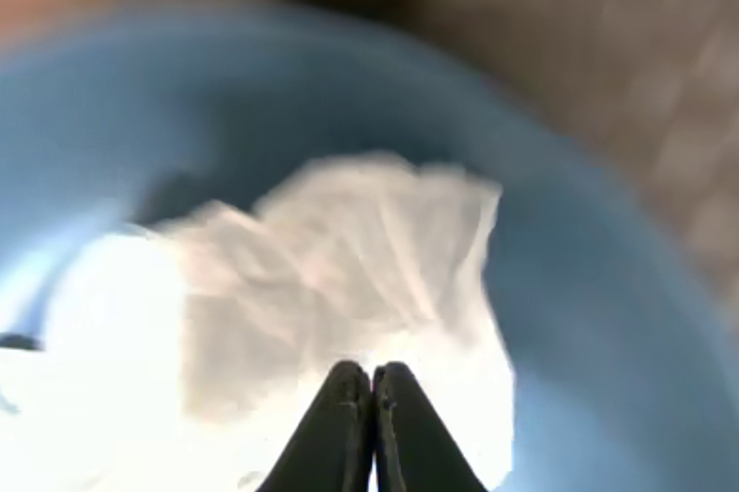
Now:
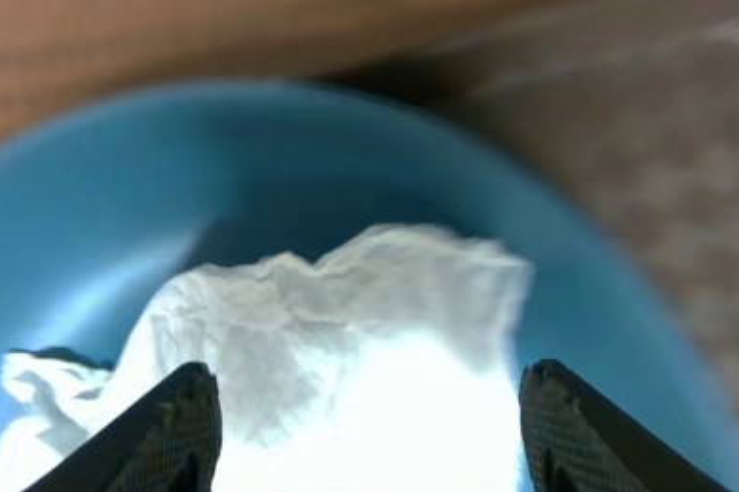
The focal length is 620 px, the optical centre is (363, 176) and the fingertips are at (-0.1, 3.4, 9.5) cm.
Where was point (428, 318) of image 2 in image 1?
[391, 263]
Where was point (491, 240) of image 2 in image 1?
[456, 166]
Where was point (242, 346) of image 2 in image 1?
[189, 315]
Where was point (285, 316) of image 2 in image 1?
[233, 277]
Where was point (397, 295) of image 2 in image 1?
[355, 240]
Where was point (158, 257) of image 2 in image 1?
[99, 218]
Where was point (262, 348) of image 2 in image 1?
[211, 315]
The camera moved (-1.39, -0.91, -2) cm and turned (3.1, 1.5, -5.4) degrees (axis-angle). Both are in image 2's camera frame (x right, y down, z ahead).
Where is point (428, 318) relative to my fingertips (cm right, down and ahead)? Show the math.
Same point in image 1: (391, 263)
Lens distortion: small
Without the rotation = (391, 263) rotated by (-3.1, -1.5, 5.4) degrees = (365, 299)
Parallax in x = 365 - 428 = -63 px
Pixels from centre = 365 - 363 = 2 px
Depth = (focal length · move right - pixels from centre · move ahead) / parallax = (620 · (-1.39) - 2 · (-2)) / (-63) = (-861.8 - (-4)) / (-63) = -857.8 / (-63) = 13.6 cm
Right of the camera = (x - centre x) · depth / focal length = (428 - 363) · 13.6 / 620 = 1.4 cm
Down from the camera = (y - centre y) · depth / focal length = (318 - 176) · 13.6 / 620 = 3.1 cm
From the fingertips = (right, down, depth) - fingertips = (1.4, 3.1, 13.6) - (-0.1, 3.4, 9.5) = (1.5, -0.3, 4.1) cm
Would closing now pinch that exact spot? no
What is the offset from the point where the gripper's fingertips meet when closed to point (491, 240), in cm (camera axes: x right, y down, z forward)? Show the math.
Same point in image 1: (456, 166)
Lens distortion: small
Without the rotation = (456, 166) rotated by (-3.1, -1.5, 5.4) degrees = (439, 208)
Parallax in x = 439 - 491 = -52 px
Pixels from centre = 439 - 363 = 76 px
Depth = (focal length · move right - pixels from centre · move ahead) / parallax = (620 · (-1.39) - 76 · (-2)) / (-52) = (-861.8 - (-152)) / (-52) = -709.8 / (-52) = 13.6 cm
Right of the camera = (x - centre x) · depth / focal length = (491 - 363) · 13.6 / 620 = 2.8 cm
Down from the camera = (y - centre y) · depth / focal length = (240 - 176) · 13.6 / 620 = 1.4 cm
From the fingertips = (right, down, depth) - fingertips = (2.8, 1.4, 13.6) - (-0.1, 3.4, 9.5) = (2.9, -2.0, 4.1) cm
Would closing now pinch that exact spot? no
